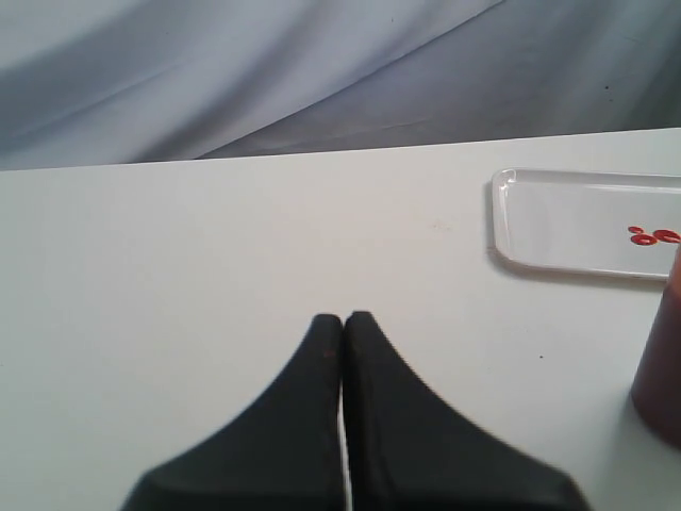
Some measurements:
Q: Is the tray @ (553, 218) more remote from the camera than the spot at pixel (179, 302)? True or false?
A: True.
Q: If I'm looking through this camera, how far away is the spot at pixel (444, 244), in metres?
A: The camera is 0.485 m from the spot at pixel (444, 244).
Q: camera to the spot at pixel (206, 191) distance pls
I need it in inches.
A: The spot at pixel (206, 191) sits about 23.7 in away.
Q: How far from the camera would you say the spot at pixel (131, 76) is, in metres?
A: Estimated at 1.055 m.
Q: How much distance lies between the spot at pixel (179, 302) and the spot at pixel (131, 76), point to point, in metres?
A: Roughly 0.777 m in a straight line.
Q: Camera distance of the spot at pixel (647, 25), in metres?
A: 1.164 m from the camera.
